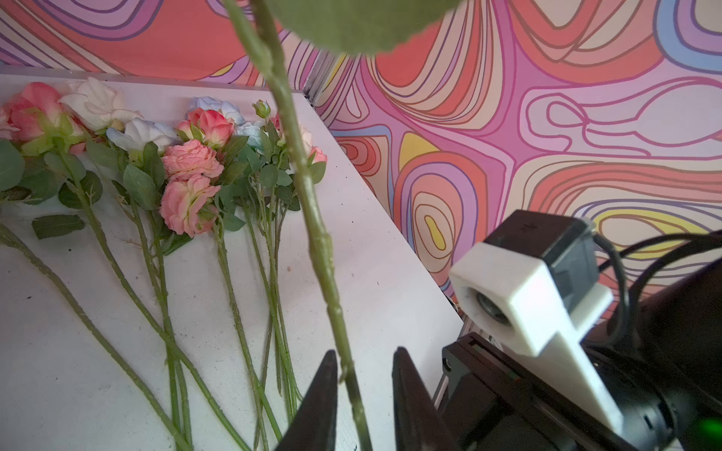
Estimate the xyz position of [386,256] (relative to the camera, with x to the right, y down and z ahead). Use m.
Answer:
(0.052, 0.073, 0.569)

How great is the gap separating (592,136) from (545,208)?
0.135m

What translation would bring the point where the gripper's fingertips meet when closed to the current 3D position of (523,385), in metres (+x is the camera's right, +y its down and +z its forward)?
(0.081, 0.026, 0.033)

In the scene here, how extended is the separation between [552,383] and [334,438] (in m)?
0.107

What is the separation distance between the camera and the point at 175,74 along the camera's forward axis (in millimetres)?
483

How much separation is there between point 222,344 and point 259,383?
0.064m

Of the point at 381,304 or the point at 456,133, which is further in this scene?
the point at 456,133

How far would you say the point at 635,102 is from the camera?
1.288 feet

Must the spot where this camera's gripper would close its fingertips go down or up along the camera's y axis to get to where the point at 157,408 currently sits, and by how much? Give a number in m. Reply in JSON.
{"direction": "down", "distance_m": 0.122}

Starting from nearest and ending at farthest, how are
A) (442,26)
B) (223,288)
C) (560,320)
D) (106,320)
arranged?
(560,320)
(106,320)
(223,288)
(442,26)

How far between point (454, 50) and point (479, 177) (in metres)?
0.250

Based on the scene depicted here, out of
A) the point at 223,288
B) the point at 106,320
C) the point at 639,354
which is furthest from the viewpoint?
the point at 223,288

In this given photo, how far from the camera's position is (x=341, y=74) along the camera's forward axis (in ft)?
2.260

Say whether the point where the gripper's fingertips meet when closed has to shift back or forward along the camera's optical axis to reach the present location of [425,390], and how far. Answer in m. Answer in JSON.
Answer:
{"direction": "back", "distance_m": 0.021}

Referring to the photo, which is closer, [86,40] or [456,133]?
[86,40]

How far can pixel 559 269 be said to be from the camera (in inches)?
3.50

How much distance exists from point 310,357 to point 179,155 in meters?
0.314

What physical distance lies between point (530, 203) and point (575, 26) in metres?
0.281

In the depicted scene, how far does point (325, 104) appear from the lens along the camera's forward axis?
2.465 ft

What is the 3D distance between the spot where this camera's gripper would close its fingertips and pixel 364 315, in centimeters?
37.7

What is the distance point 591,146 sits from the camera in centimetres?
43.6

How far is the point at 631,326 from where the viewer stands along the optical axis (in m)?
0.143

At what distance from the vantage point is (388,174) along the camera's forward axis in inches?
27.14

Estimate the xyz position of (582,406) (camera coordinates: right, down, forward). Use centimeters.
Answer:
(9.6, 7.6, 11.0)

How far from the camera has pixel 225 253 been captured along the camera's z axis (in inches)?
14.13

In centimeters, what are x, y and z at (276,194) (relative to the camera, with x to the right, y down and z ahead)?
(-15.1, -4.4, 44.1)

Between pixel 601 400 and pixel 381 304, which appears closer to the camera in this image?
pixel 601 400
